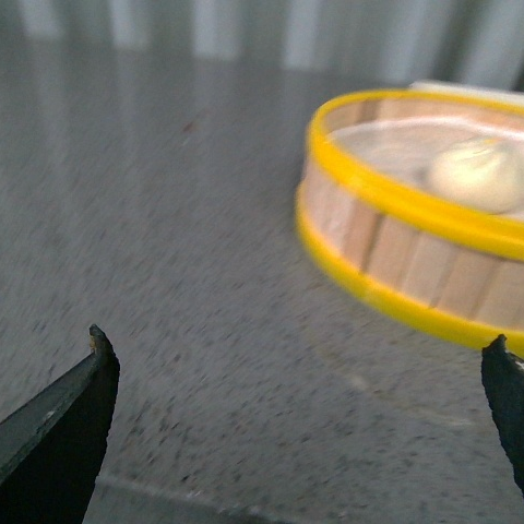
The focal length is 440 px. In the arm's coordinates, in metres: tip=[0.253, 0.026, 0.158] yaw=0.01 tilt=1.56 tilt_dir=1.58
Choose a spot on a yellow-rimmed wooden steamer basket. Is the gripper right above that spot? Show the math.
Yellow-rimmed wooden steamer basket: pixel (467, 275)
Spot straight below the gripper: (269, 519)
Offset right in the picture ≈ 0.084 m
Offset up in the picture ≈ 0.083 m
Picture right, in the arm's axes = (cos(yaw), sin(yaw)) = (cos(0.01), sin(0.01)) = (1.000, 0.010)
Picture up, in the arm's axes = (-sin(yaw), cos(yaw)) = (-0.010, 1.000)
Move = offset right · picture right + offset up · picture up = 0.084 · (1.000, 0.010) + 0.083 · (-0.010, 1.000) = (0.083, 0.084) m
Target = tip + move = (0.253, 0.026) + (0.083, 0.084) = (0.336, 0.110) m
Distance to move = √(0.083² + 0.084²) = 0.118 m
Lined up (within 0.02 m)? 0.118 ≥ 0.02, so no
